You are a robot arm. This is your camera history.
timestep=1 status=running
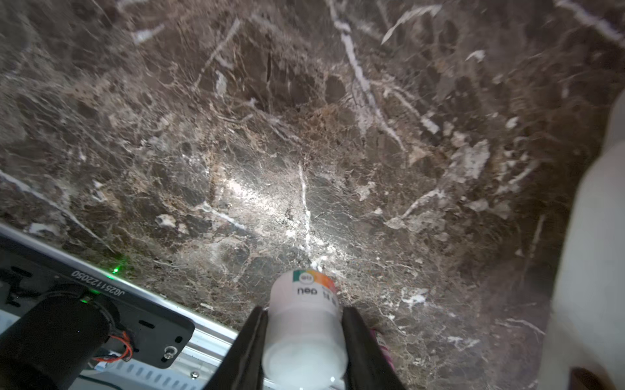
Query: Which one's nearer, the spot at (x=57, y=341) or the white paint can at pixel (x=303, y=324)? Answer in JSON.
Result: {"estimate": "white paint can at pixel (x=303, y=324)"}
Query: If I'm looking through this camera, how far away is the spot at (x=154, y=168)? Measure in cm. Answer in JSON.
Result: {"estimate_cm": 17.0}
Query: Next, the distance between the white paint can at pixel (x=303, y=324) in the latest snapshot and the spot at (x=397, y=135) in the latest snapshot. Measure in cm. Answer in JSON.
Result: {"estimate_cm": 14.8}
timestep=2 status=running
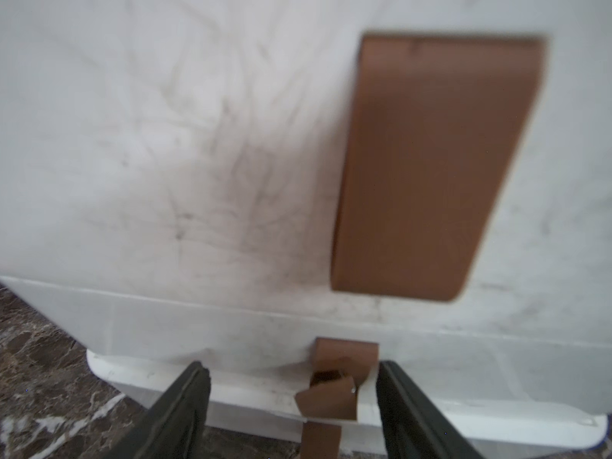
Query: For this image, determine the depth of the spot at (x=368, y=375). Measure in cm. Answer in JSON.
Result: {"estimate_cm": 9.5}
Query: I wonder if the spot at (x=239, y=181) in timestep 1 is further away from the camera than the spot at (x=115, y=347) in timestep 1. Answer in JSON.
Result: {"estimate": false}
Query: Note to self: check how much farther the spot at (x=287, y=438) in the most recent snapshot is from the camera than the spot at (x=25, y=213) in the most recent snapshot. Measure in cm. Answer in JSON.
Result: {"estimate_cm": 10.0}
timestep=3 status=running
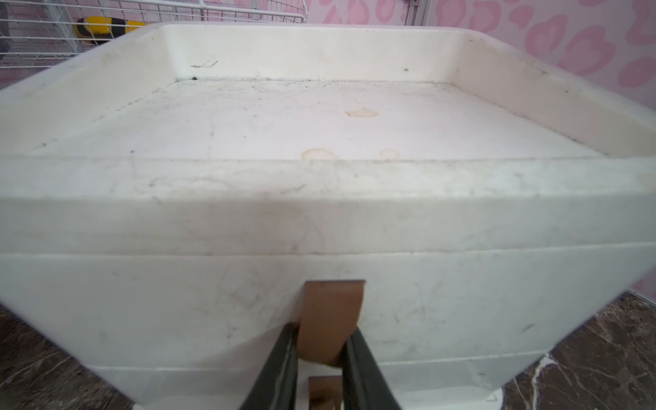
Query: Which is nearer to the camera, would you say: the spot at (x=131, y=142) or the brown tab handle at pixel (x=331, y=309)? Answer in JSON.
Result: {"estimate": "brown tab handle at pixel (x=331, y=309)"}
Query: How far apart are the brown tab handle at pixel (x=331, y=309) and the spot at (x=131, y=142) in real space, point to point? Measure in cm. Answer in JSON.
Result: {"estimate_cm": 10.2}
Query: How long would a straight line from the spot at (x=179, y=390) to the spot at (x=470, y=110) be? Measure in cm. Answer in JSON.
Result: {"estimate_cm": 22.6}
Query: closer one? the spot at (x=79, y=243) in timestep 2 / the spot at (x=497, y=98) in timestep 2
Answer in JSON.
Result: {"estimate": "spot at (x=497, y=98) in timestep 2"}
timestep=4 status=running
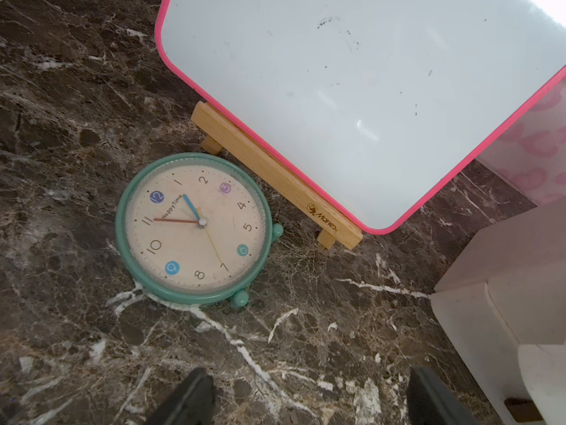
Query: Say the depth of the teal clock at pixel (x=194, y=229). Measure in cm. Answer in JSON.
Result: {"estimate_cm": 25.2}
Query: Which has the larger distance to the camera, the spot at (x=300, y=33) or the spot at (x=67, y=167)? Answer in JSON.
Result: {"estimate": "spot at (x=67, y=167)"}
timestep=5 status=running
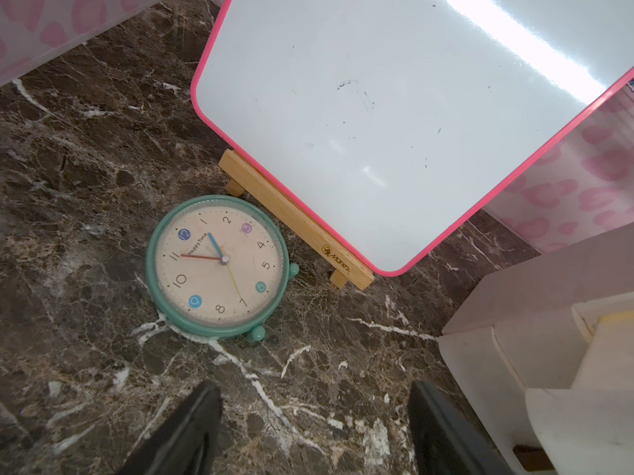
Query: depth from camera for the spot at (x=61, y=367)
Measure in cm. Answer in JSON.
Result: {"estimate_cm": 20.5}
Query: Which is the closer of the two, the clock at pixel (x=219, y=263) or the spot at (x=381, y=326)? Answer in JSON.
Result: {"estimate": "clock at pixel (x=219, y=263)"}
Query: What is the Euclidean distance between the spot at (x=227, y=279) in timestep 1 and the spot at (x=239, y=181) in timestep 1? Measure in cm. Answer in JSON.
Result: {"estimate_cm": 9.7}
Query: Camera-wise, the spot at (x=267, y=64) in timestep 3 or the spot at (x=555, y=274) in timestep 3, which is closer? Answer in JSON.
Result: {"estimate": "spot at (x=555, y=274) in timestep 3"}
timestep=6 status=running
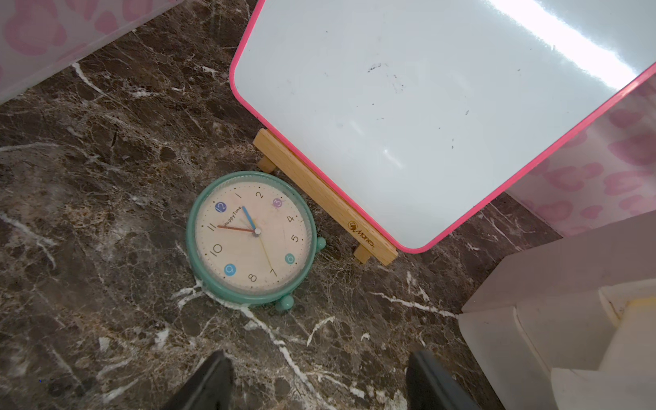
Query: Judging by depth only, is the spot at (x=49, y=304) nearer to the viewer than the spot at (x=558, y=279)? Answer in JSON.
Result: {"estimate": true}
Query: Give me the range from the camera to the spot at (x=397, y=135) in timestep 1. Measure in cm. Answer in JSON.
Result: {"estimate_cm": 17.1}
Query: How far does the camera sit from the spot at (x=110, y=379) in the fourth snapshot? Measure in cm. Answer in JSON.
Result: {"estimate_cm": 22.2}
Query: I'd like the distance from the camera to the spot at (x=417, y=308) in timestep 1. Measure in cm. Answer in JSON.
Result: {"estimate_cm": 24.4}
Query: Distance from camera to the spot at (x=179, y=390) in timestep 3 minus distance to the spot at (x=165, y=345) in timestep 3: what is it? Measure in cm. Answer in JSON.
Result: {"estimate_cm": 2.6}
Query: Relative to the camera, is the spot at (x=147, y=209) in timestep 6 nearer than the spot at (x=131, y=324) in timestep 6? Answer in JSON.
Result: {"estimate": false}
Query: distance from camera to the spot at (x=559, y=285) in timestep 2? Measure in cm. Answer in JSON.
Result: {"estimate_cm": 6.7}
